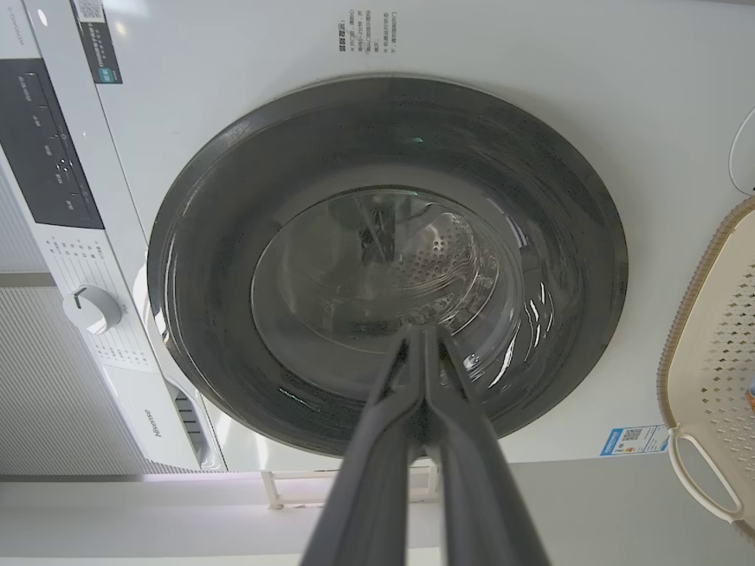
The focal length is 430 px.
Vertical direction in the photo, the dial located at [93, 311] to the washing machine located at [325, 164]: up.
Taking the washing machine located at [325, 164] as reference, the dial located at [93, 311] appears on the left side in the photo.
